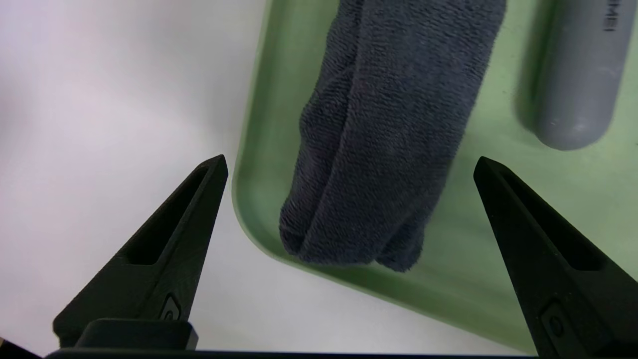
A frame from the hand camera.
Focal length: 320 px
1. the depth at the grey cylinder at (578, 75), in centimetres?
Depth: 10.9 cm.
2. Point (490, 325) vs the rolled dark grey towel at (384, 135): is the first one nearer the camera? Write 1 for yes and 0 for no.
0
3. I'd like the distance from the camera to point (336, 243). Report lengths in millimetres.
I'd say 117 mm.
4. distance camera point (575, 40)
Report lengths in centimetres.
Roughly 10.9 cm from the viewpoint.
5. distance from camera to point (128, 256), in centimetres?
Its depth is about 7.4 cm.
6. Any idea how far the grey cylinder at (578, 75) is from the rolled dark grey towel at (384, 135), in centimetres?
~7.3 cm
